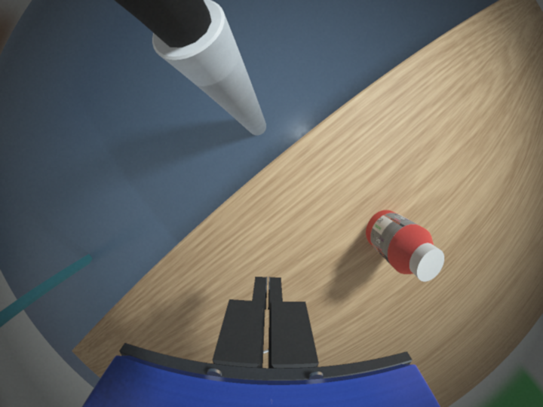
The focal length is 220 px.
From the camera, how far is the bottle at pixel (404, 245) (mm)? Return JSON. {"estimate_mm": 161}
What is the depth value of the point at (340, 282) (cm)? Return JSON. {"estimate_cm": 25.1}
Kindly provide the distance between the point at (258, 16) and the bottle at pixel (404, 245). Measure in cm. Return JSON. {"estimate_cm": 130.1}
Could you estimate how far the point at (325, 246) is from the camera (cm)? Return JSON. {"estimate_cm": 24.1}
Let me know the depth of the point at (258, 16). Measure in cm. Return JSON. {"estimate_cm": 89.1}
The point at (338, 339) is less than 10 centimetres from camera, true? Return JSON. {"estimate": false}
